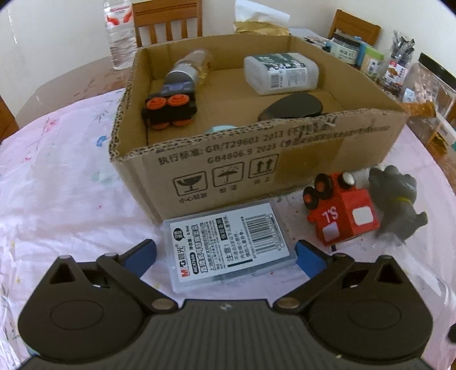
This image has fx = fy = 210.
Input: What depth would a depth sensor at the camera report for the cardboard box in cm? Reply in plain English.
Output: The cardboard box sits 11.5 centimeters from the camera.
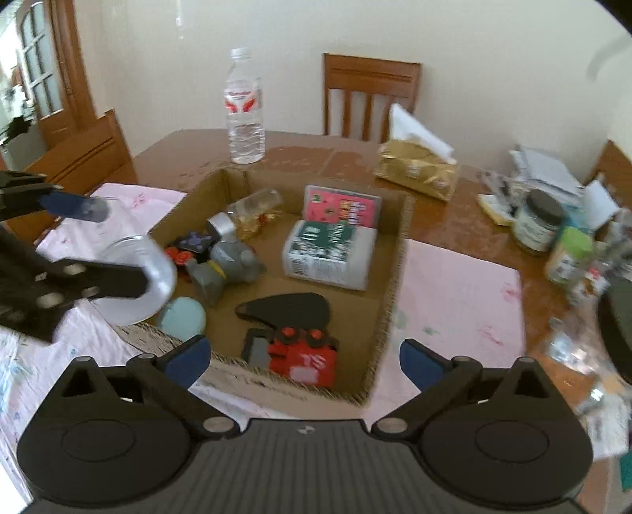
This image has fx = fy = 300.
Input: What depth would a depth sensor at the camera report for the black-lidded plastic jar in cm? Reply in plain English.
Output: The black-lidded plastic jar sits 30.2 centimeters from the camera.
